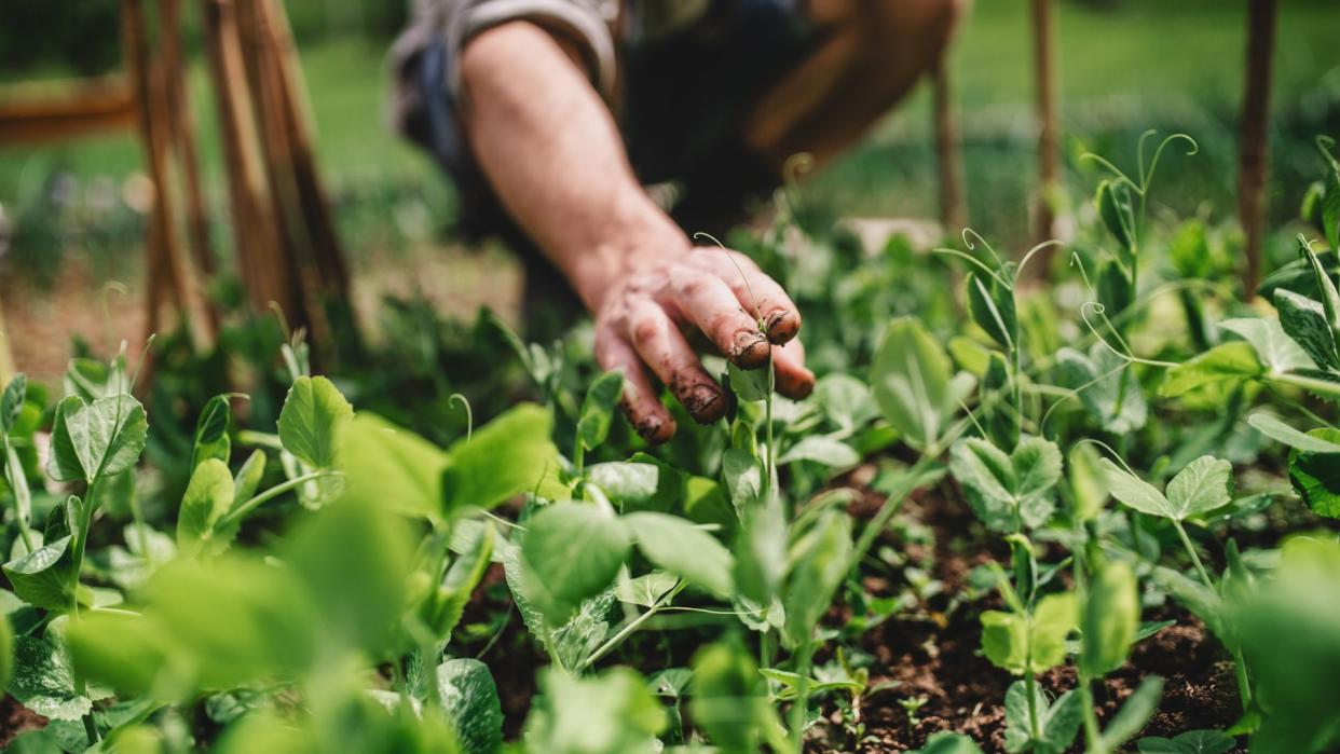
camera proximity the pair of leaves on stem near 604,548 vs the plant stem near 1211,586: the pair of leaves on stem
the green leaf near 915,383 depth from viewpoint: 529 millimetres
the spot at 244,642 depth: 389 millimetres
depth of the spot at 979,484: 583 millimetres
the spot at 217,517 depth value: 571 millimetres
